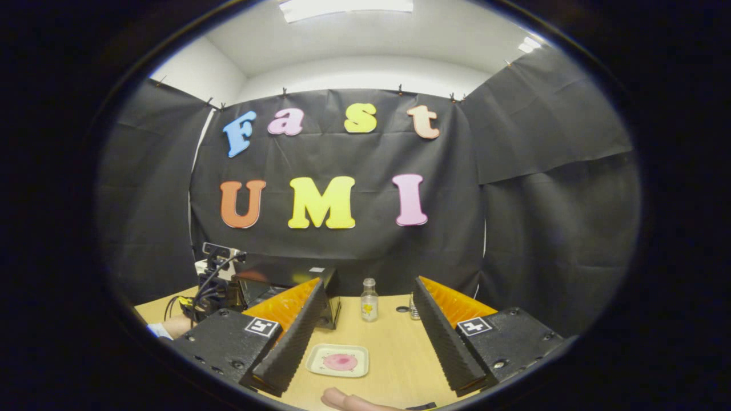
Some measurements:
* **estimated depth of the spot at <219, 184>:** 84 cm
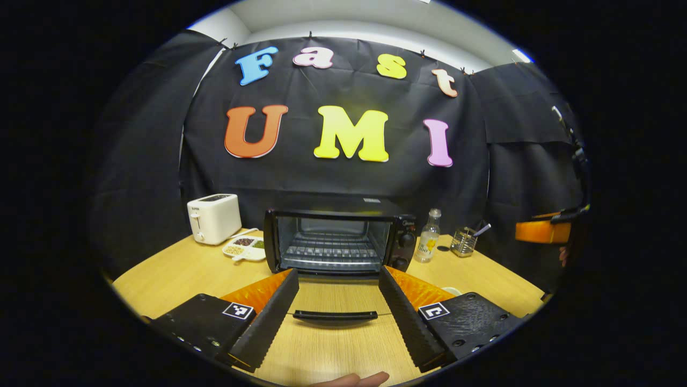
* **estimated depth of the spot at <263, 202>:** 69 cm
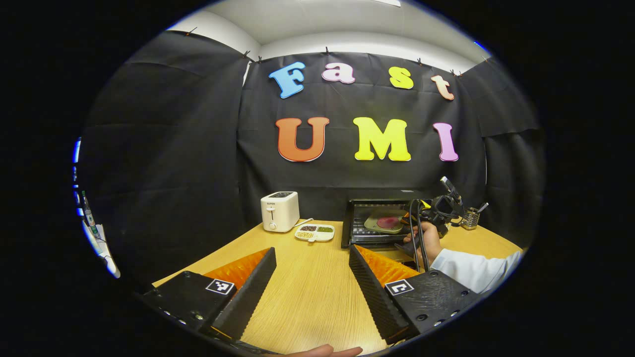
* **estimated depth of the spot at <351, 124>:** 83 cm
